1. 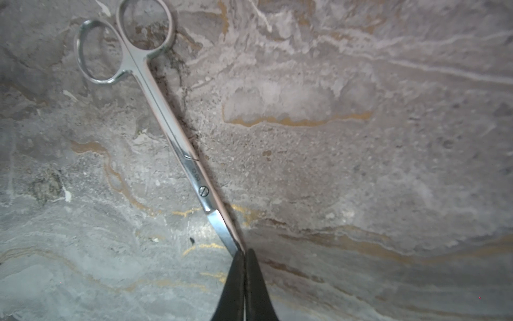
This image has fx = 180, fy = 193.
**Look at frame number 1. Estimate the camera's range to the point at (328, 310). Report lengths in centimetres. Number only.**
9.3

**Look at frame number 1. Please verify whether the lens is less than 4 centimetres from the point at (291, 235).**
Nope.

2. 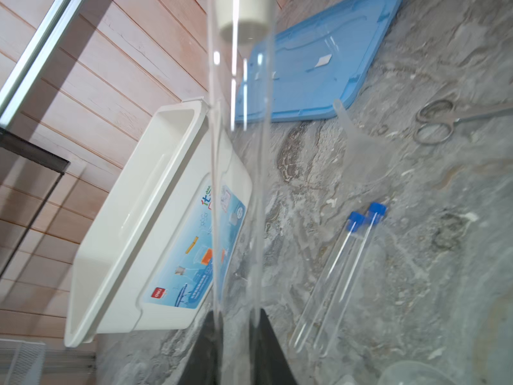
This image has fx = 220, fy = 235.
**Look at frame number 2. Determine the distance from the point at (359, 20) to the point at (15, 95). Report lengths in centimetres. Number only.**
62.4

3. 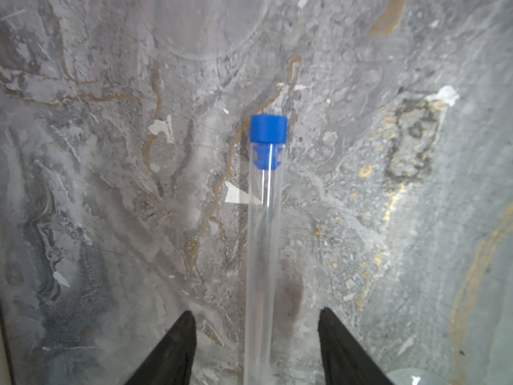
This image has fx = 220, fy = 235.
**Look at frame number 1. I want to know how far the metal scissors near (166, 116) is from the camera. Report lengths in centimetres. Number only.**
9.6

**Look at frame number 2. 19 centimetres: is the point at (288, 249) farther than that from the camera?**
Yep.

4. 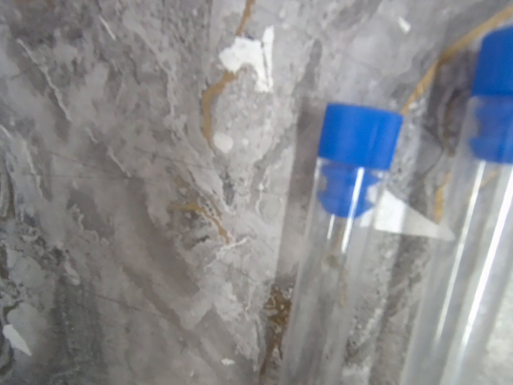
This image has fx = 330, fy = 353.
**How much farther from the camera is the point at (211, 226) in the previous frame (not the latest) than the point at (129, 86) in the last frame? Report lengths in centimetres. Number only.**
2.2

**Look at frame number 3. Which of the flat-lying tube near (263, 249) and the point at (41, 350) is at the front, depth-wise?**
flat-lying tube near (263, 249)

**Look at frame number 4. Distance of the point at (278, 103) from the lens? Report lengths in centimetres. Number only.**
8.1

